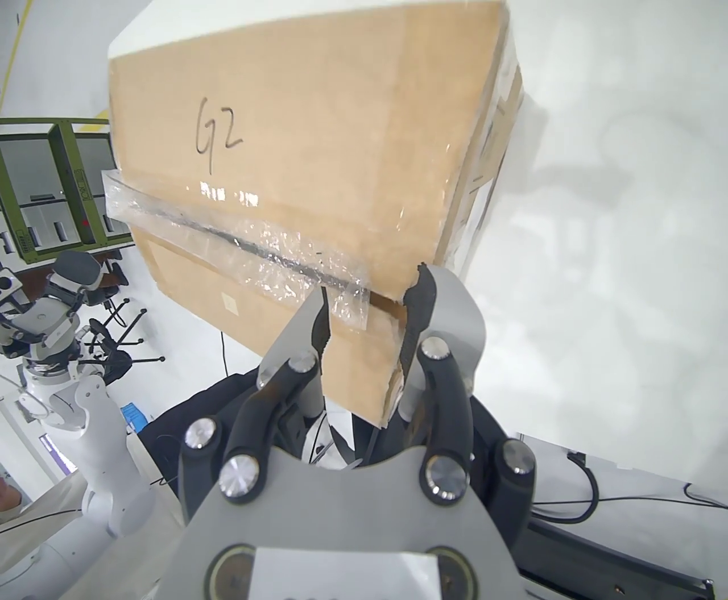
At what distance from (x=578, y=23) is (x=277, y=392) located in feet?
0.985

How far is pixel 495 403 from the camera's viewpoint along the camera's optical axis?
0.325m

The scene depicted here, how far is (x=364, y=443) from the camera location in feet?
2.764

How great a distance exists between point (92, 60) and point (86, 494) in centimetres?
247.8

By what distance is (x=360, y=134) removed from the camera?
0.122 meters

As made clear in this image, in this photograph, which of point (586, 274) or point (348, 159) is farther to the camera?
point (586, 274)

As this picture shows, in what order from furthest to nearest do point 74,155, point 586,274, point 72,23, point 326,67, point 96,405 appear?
point 72,23 > point 74,155 > point 96,405 > point 586,274 > point 326,67

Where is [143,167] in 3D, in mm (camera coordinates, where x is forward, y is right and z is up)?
(226, -173, 105)

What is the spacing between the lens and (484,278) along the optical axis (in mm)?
276

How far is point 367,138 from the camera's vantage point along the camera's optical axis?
12.2 cm

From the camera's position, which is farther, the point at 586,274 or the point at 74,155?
the point at 74,155

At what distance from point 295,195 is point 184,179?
0.360 ft

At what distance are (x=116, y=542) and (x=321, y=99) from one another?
33.96 inches

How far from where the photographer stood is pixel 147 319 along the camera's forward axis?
2531 mm

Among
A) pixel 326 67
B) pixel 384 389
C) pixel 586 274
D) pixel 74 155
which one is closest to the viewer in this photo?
pixel 326 67

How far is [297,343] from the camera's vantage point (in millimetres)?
96

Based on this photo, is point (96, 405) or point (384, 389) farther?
point (96, 405)

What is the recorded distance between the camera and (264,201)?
6.64 inches

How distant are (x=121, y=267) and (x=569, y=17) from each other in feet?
10.476

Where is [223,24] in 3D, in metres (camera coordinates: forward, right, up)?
(0.323, -0.156, 0.341)

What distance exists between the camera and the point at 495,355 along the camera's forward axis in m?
0.303

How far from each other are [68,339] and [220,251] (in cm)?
32.2

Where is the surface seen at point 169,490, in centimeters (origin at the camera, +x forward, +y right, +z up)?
(63.7, -43.0, -48.5)
